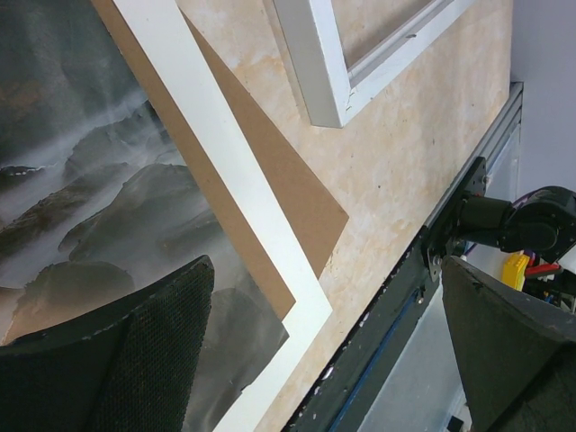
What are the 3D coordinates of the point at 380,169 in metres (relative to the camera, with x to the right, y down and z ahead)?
(0.084, -0.042, 0.344)

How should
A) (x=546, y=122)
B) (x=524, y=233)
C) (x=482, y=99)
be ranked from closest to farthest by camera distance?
(x=524, y=233)
(x=482, y=99)
(x=546, y=122)

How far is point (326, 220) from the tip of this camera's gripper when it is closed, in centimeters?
14.9

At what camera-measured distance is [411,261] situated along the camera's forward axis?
436mm

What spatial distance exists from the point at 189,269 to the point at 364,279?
263mm

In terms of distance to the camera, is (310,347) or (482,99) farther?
(482,99)

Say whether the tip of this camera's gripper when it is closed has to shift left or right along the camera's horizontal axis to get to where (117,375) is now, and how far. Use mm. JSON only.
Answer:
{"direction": "left", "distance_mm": 51}

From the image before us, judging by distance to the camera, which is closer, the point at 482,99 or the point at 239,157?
the point at 239,157

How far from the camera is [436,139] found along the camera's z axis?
42.1cm

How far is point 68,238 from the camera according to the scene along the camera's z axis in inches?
6.52

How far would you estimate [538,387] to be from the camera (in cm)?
7.6

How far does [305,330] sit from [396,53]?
22.1 cm

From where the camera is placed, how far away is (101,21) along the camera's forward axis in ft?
0.513

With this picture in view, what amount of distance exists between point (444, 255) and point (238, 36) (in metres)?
0.380

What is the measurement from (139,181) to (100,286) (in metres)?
0.049

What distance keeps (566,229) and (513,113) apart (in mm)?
319

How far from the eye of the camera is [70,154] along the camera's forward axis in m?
0.159

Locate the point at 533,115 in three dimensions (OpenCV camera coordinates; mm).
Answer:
(449, -184, 665)

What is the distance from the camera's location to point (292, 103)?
0.244 meters

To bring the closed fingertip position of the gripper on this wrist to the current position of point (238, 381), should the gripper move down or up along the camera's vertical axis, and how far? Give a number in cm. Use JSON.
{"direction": "down", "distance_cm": 9.0}

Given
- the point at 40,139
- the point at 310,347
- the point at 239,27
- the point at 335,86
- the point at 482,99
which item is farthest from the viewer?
the point at 482,99

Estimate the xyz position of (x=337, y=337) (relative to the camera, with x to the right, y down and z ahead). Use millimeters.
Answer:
(45, 110, 351)

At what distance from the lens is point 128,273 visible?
187 millimetres

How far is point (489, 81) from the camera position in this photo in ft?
1.688

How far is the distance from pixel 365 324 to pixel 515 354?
31.2 centimetres

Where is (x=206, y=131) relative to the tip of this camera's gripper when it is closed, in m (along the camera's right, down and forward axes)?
(-0.056, -0.062, 0.053)
